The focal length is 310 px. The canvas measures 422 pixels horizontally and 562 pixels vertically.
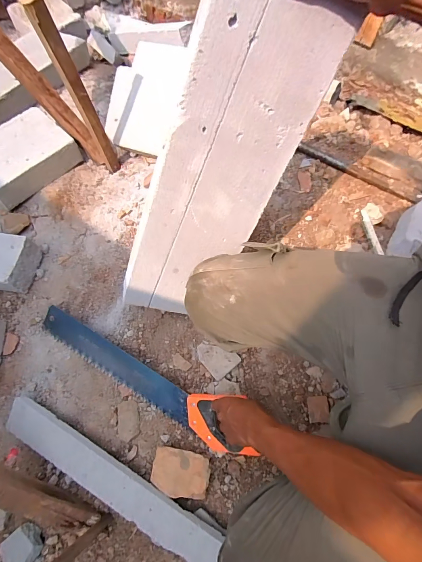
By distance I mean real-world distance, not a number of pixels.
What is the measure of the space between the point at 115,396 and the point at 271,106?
0.63 metres

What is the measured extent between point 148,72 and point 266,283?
70.9 centimetres

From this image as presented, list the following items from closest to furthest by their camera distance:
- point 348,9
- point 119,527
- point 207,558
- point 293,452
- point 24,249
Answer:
point 293,452, point 348,9, point 207,558, point 119,527, point 24,249

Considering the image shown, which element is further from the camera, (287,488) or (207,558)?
(207,558)

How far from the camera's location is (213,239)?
1.955ft

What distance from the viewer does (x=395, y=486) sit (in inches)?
10.19

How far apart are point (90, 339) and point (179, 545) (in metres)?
0.44

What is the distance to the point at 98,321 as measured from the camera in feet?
2.44

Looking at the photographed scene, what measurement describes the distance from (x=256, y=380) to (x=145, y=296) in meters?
0.31

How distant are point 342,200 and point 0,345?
95.8cm

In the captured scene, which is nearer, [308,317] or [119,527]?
[308,317]

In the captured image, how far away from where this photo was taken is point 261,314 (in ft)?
1.44

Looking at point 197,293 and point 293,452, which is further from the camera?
point 197,293

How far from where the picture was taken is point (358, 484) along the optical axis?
27.3 cm

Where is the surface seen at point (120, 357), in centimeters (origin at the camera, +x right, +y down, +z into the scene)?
(-20.1, 17.6, 67.4)

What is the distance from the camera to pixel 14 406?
62.1 centimetres

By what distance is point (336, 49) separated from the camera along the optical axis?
1.449 feet

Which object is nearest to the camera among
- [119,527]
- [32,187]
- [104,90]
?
[119,527]

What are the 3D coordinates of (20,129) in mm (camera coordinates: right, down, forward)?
(-538, -418, 909)

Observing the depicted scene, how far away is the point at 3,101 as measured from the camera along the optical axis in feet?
3.14

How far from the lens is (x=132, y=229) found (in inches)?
33.78

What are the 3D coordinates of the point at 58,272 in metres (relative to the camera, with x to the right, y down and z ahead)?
(-0.395, -0.013, 0.799)

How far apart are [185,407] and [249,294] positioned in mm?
328
